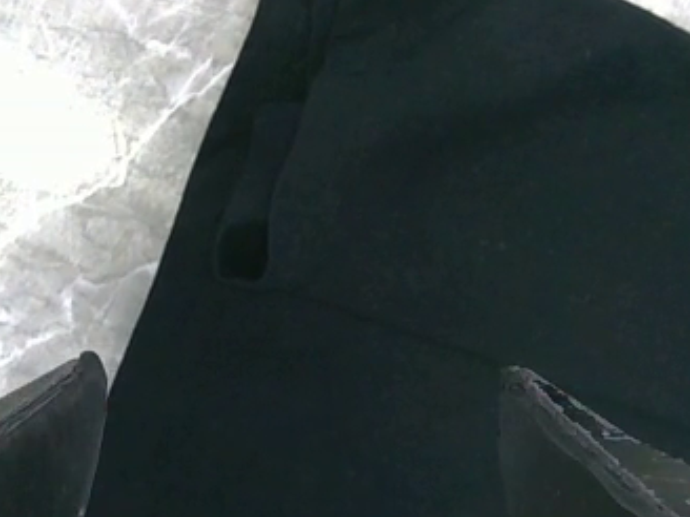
Checking: how far is the black cloth at pixel [545, 196] from my camera right now? Measure in mm. Just the number. 293
Checking: how far is pixel [484, 415] from my camera right now? Measure in mm. Just the number. 295
Checking: how far is pixel [474, 154] from my camera right now? Measure in mm. Just the number. 282
